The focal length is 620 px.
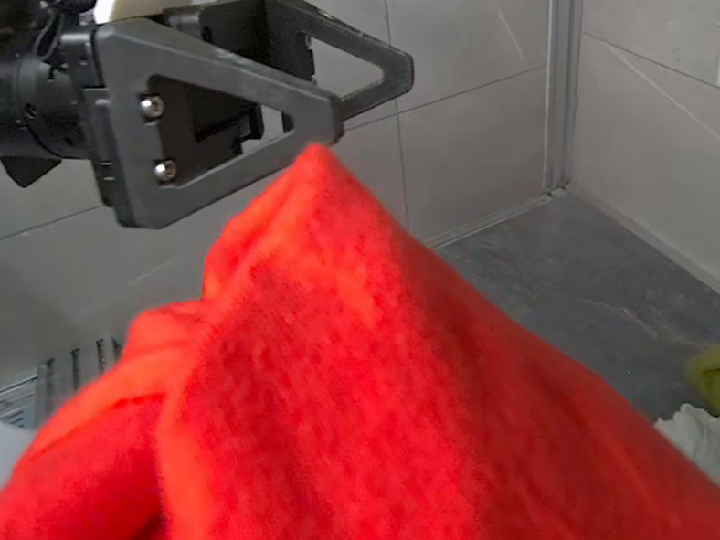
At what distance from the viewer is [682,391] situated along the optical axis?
0.646 m

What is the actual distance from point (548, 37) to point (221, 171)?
793 millimetres

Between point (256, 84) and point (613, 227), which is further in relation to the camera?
point (613, 227)

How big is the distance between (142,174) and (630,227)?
82.0 cm

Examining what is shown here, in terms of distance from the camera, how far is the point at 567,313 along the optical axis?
758 millimetres

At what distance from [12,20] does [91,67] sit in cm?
8.7

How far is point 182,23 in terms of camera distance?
0.246 m

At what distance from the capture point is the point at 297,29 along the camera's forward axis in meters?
0.268

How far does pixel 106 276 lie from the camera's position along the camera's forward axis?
2.689ft

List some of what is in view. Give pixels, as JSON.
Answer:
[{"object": "cloth", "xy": [339, 506]}]

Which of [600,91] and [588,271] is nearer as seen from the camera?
[588,271]

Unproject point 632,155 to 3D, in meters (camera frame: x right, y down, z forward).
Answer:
(0.401, -0.158, 0.852)

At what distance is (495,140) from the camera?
0.944 meters

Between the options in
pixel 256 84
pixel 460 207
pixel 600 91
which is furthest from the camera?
pixel 460 207

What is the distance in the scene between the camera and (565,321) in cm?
75.2

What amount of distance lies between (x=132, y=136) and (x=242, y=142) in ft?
0.171

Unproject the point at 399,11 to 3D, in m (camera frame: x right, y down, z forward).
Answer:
(0.053, -0.319, 0.773)

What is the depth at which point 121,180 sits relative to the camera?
22.5 cm
